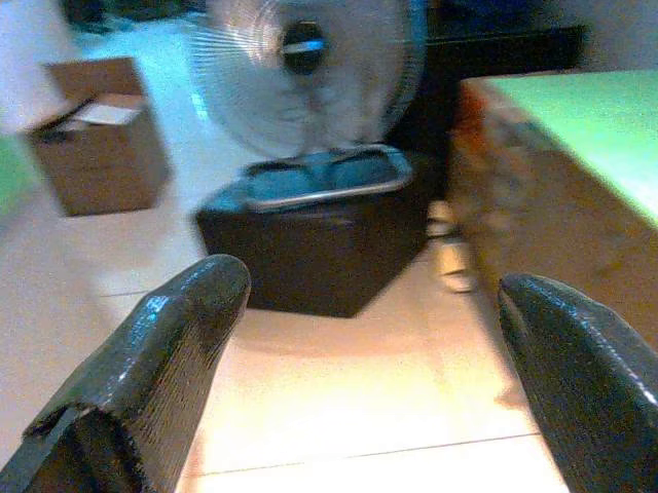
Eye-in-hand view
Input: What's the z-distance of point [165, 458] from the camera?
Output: It's 0.067 m away.
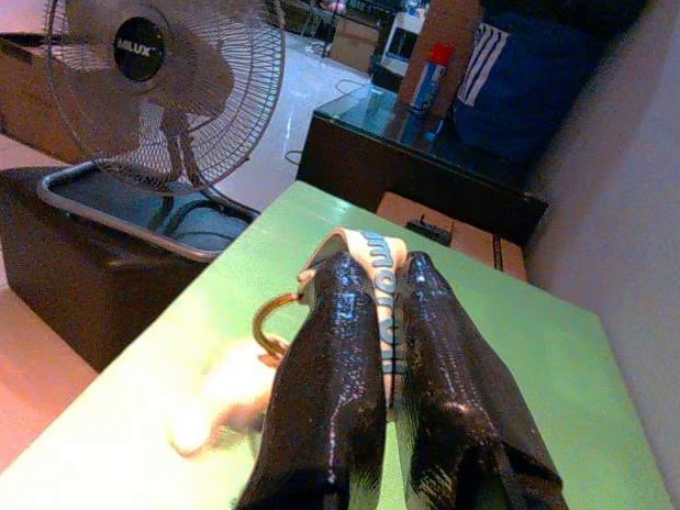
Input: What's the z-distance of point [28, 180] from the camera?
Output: It's 0.796 m away.
